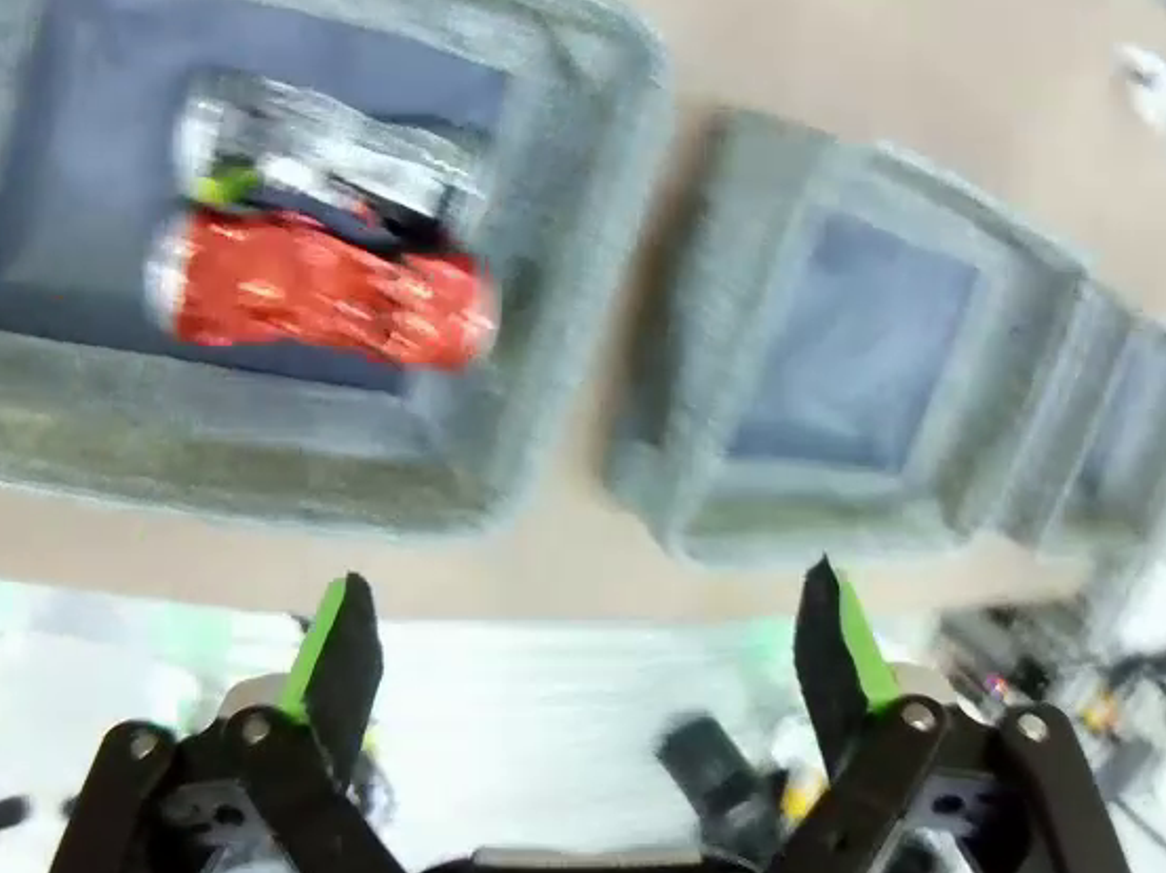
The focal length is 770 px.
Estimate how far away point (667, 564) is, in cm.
46.9
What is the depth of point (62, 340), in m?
0.290
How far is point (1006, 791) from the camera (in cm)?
8.0
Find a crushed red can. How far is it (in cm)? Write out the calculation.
Pixel: (266, 279)
Edge pixels: (317, 344), (329, 233)
Size in the image = sqrt((329 - 317)^2 + (344 - 233)^2) = 112 px
True size ≈ 4.3 cm
Distance = focal length * true size / size in the image = 770 * 4.3 / 112 = 29.6 cm
